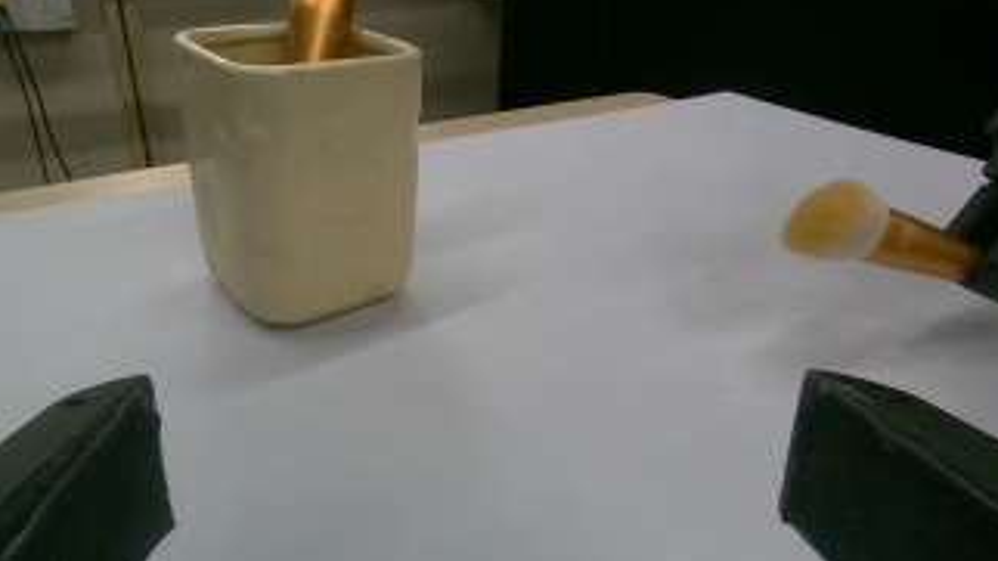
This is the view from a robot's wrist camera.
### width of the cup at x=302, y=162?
roughly 9.4 centimetres

